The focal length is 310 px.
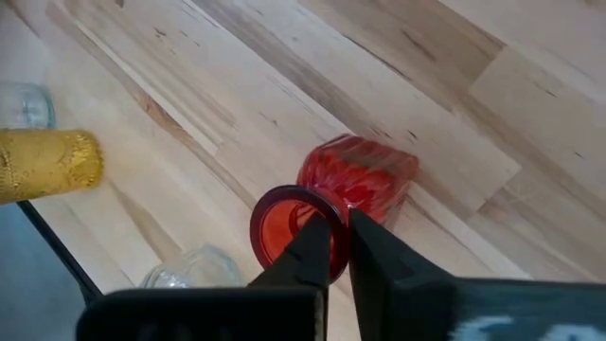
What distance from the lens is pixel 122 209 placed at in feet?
1.00

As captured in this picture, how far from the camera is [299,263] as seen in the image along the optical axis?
2.65 inches

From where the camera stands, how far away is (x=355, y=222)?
0.305 feet

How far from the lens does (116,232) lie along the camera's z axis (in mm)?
313

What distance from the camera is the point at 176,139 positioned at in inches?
10.37

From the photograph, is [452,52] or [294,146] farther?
[294,146]

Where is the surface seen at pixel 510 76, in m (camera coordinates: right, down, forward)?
(0.109, -0.051, 0.163)

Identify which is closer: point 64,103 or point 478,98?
point 478,98

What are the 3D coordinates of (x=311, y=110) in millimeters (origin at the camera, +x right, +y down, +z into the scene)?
(2, -42, 211)

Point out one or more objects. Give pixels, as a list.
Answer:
- red ribbed glass vase (355, 180)

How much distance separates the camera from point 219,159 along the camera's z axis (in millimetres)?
248

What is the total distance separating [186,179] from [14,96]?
0.23 meters

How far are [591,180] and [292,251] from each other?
0.17 m

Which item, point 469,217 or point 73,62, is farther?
point 73,62

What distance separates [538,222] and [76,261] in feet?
1.45

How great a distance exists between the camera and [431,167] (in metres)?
0.19

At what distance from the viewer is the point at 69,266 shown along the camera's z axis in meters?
0.36

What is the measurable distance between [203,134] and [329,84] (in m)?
0.12
